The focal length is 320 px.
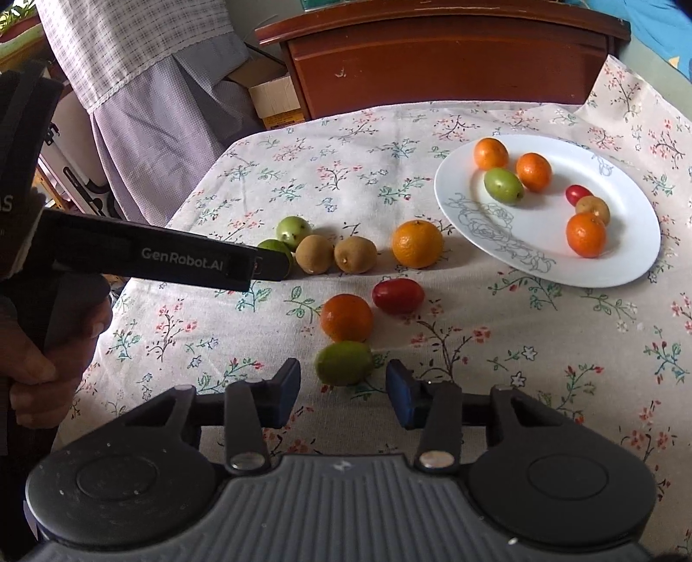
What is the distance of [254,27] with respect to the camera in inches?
24.15

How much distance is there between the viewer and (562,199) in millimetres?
217

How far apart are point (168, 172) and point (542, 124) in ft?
2.16

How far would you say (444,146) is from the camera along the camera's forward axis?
309 mm

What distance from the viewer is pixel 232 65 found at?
0.51m

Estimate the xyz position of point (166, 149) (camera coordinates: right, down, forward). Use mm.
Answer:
(-346, -280, 528)

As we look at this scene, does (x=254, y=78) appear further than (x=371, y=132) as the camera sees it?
Yes

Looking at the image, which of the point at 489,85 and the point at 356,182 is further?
the point at 489,85

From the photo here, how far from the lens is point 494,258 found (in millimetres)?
199

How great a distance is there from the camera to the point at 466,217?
21.6 cm

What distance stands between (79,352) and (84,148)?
715 millimetres

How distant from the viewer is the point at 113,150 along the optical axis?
49.6 centimetres

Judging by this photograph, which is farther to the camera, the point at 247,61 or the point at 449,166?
the point at 247,61

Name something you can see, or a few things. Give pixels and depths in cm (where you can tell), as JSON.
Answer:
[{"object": "white plate", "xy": [623, 268]}, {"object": "oval green fruit", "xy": [344, 362], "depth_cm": 16.3}, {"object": "smaller orange", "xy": [346, 317], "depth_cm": 17.5}, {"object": "large orange", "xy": [417, 244], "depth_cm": 19.9}, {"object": "smooth red tomato", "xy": [398, 295], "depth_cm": 18.6}]

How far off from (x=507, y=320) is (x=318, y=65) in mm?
388

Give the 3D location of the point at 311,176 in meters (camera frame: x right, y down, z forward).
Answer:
(-0.032, -0.123, 0.330)

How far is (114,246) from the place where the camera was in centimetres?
9.4

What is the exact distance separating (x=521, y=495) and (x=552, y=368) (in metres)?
0.13
